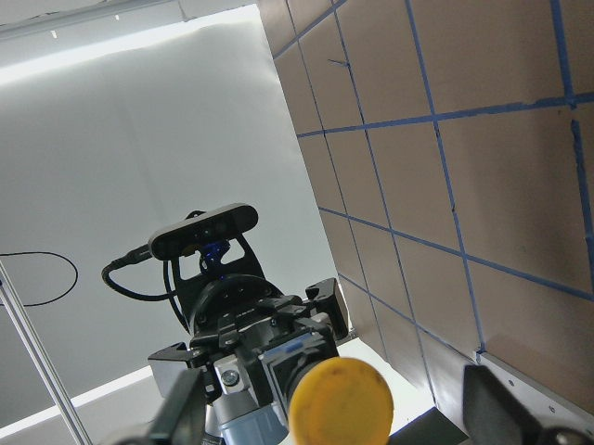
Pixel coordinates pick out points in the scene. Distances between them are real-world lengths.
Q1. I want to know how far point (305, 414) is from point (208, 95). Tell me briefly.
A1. Looks like 6.4 ft.

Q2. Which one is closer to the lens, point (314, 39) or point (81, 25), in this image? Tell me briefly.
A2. Point (314, 39) is closer to the camera.

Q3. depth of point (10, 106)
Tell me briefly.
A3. Estimated at 5.7 ft.

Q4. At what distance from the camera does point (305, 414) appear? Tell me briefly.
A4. Its depth is about 0.5 ft.

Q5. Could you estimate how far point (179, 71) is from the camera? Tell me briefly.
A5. Roughly 6.2 ft.

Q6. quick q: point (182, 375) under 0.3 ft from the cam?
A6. Nope

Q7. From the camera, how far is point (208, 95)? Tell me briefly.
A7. Approximately 6.4 ft.

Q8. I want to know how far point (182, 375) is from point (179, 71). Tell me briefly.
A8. It comes to 6.4 ft.

